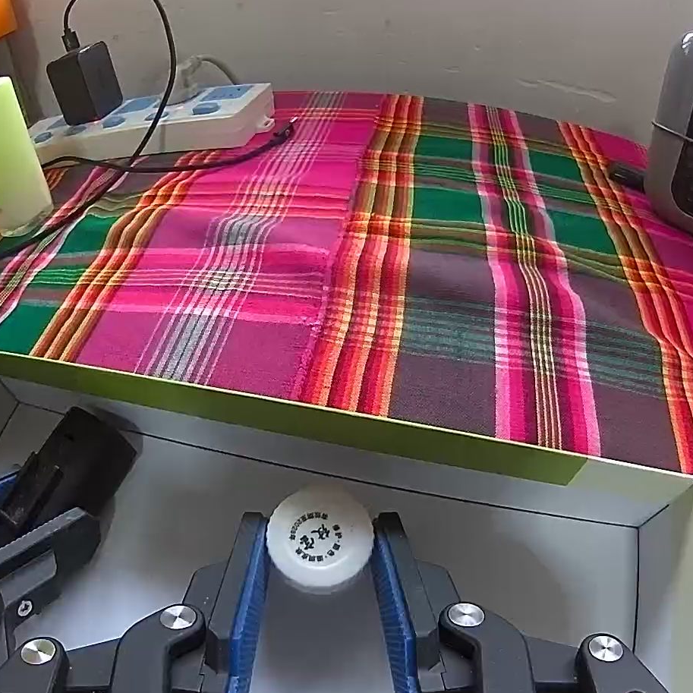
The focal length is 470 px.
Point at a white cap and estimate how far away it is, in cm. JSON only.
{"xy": [320, 533], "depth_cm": 11.0}
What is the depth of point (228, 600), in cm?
8.3
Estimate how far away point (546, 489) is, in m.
0.11
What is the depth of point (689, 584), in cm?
8.3
